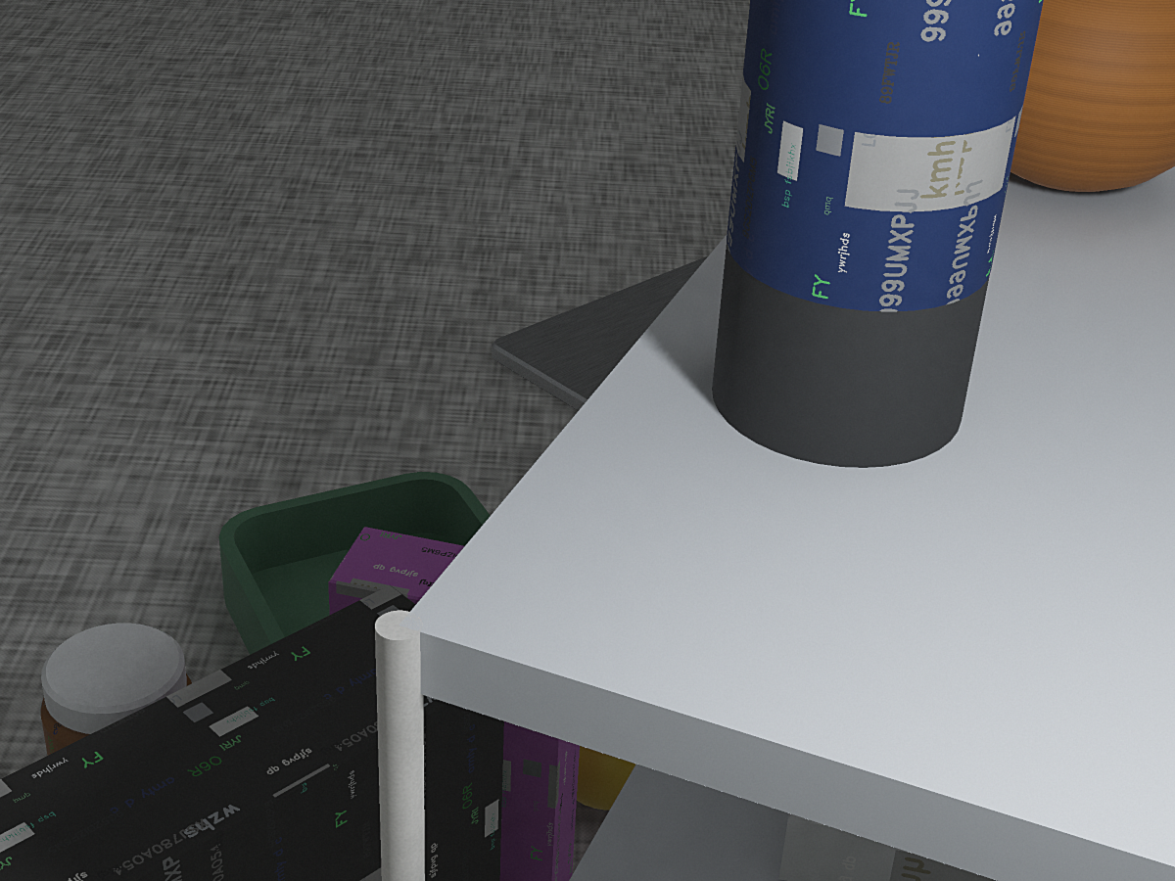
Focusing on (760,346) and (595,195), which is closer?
(760,346)

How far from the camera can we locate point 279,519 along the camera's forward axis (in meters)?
0.90

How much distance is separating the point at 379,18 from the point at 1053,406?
54.67 inches

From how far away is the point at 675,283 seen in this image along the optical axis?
47.42 inches

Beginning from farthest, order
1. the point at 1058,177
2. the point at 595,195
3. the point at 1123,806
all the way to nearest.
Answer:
the point at 595,195 > the point at 1058,177 > the point at 1123,806

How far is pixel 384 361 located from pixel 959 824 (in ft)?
2.79

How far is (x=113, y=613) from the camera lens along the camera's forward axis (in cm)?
88.2

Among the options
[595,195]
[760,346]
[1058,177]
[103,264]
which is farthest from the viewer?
[595,195]

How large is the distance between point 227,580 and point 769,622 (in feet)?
1.91

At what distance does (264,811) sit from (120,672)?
0.710 ft

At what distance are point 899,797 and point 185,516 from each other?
2.353 feet

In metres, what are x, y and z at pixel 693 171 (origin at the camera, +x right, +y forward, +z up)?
(0.088, 1.405, 0.223)

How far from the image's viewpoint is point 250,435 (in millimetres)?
1032

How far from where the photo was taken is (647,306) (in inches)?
46.15

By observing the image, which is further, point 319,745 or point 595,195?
point 595,195

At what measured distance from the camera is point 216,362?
3.623ft

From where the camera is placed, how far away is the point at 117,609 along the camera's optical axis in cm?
88.4

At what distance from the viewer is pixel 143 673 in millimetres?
681

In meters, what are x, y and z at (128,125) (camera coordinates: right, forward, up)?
(-0.389, 1.432, 0.267)

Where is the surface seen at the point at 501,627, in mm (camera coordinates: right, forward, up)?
(-17, 328, -36)

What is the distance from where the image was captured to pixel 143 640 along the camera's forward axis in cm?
69.8

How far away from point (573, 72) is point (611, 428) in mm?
1245
